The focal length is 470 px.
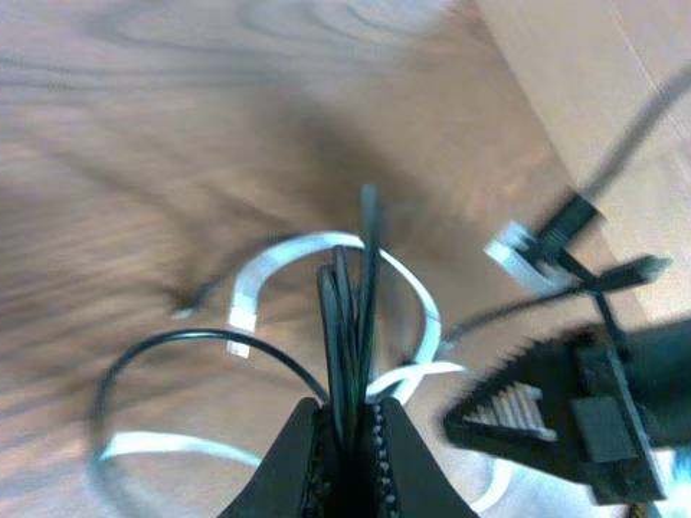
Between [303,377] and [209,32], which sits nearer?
[303,377]

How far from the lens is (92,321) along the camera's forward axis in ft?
0.822

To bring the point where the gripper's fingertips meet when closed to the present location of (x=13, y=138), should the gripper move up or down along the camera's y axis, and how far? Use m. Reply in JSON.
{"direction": "up", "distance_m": 0.100}

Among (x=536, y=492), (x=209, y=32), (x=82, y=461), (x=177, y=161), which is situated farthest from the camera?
(x=536, y=492)

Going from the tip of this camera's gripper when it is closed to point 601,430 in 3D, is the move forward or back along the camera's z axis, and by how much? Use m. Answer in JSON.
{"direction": "forward", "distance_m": 0.104}

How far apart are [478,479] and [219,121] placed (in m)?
0.362

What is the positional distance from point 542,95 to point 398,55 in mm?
356

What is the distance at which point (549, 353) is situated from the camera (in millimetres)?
228

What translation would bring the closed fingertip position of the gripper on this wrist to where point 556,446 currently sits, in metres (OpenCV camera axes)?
(0.102, 0.057, 0.129)

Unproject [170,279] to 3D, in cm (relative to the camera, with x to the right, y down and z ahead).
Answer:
(-10.7, 1.3, 28.7)

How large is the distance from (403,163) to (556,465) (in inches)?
13.29

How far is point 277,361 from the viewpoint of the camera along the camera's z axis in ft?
1.027

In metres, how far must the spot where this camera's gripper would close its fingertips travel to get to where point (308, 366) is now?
0.238

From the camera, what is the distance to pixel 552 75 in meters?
0.775

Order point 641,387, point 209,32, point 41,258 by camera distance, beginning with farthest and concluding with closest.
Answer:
point 209,32, point 41,258, point 641,387

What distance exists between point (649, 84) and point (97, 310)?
2.611ft

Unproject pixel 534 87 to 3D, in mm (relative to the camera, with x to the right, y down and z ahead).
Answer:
(326, -296, 797)

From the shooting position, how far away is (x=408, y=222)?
1.512 feet

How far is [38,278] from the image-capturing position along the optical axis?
0.793 feet

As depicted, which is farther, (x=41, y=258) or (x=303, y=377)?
(x=303, y=377)

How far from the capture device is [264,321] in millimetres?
318

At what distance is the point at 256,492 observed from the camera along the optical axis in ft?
0.197

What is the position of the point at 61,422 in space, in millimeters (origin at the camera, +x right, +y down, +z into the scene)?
(-138, 79, 226)

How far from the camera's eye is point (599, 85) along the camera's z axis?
73.7 centimetres

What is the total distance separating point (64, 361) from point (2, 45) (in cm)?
19.0

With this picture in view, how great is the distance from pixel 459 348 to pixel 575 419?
0.227m

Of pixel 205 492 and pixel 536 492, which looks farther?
pixel 536 492
